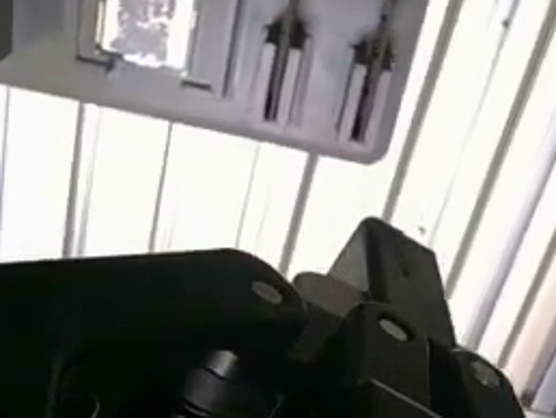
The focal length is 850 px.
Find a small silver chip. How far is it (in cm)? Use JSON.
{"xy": [149, 9], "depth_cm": 32.7}
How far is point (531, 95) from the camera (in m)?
0.361
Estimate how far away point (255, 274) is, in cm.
11.4
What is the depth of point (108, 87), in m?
0.353
